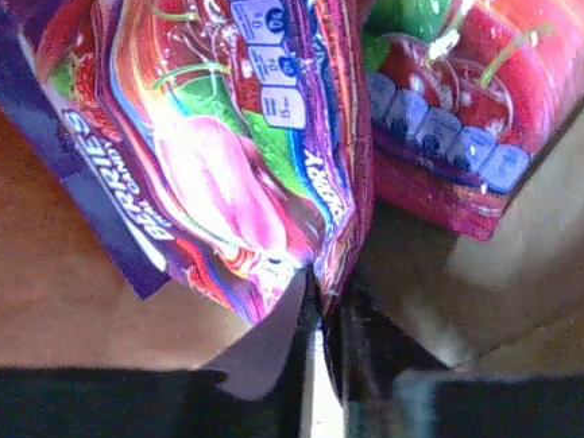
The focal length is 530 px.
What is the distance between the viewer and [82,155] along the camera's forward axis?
0.18 m

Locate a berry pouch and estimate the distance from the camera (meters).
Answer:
(208, 128), 0.130 meters

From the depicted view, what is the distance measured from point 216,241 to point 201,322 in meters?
0.08

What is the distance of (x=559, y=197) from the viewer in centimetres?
11.4

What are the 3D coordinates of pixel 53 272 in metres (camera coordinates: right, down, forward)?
(-0.102, 0.023, 0.235)

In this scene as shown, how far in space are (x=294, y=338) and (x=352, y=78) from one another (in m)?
0.05

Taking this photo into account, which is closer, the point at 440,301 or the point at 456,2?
the point at 456,2

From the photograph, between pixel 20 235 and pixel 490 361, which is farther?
pixel 20 235

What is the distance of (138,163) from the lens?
15.5 cm

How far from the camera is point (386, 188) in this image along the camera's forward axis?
13.9 cm

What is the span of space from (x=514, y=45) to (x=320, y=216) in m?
0.06

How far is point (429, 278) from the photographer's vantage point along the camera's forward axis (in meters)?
0.14

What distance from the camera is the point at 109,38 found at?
0.465ft

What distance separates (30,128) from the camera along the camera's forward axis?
18.2cm

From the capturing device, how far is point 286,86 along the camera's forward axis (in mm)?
111

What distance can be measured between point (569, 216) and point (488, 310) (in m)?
0.03

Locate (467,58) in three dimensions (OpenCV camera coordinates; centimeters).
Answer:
(3.7, -3.4, 10.8)
